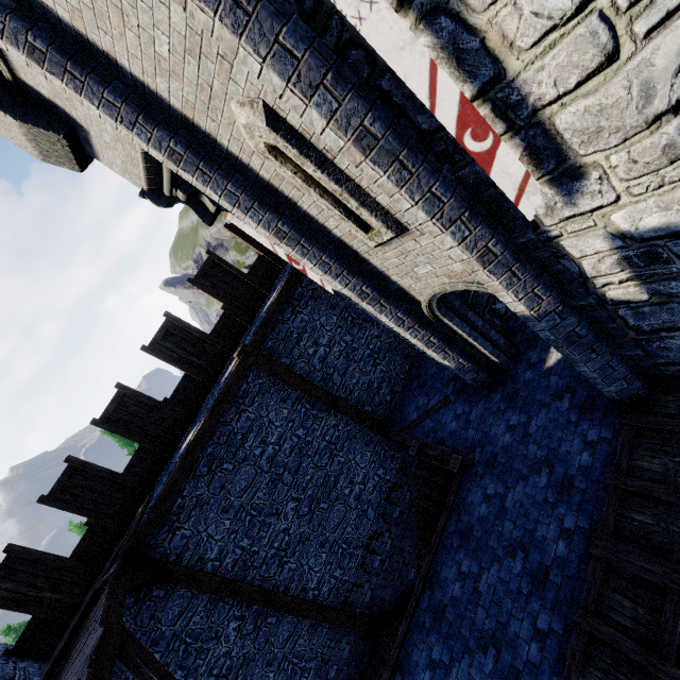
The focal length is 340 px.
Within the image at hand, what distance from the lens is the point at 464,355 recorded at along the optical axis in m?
7.76

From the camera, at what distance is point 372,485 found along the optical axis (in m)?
10.3

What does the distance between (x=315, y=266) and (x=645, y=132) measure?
469cm

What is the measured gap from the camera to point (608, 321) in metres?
4.88

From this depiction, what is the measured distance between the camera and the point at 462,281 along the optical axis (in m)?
5.57

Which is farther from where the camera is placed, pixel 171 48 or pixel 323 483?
pixel 323 483

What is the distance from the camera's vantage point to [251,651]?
8562mm

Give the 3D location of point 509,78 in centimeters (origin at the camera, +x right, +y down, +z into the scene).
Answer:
(141, -218, 283)

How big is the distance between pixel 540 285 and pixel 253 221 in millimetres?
4561

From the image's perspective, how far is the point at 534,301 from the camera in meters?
4.48

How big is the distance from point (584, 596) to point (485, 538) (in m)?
1.75

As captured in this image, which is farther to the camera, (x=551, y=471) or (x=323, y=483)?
(x=323, y=483)

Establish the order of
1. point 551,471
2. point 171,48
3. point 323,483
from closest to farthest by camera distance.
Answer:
point 171,48 → point 551,471 → point 323,483

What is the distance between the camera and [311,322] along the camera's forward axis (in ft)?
31.6

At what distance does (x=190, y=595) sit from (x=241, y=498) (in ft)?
7.62

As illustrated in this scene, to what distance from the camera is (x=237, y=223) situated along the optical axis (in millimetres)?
7012

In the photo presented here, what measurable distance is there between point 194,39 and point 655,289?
6.07m

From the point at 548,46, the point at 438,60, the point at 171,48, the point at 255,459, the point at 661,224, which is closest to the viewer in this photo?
the point at 548,46

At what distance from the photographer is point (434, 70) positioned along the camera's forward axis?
278cm

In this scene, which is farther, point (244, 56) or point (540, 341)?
point (540, 341)

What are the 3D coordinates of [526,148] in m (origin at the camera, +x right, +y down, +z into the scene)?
(1.80, -1.85, 3.27)

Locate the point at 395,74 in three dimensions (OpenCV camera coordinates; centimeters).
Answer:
(53, -251, 322)

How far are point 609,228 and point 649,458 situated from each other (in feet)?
12.3
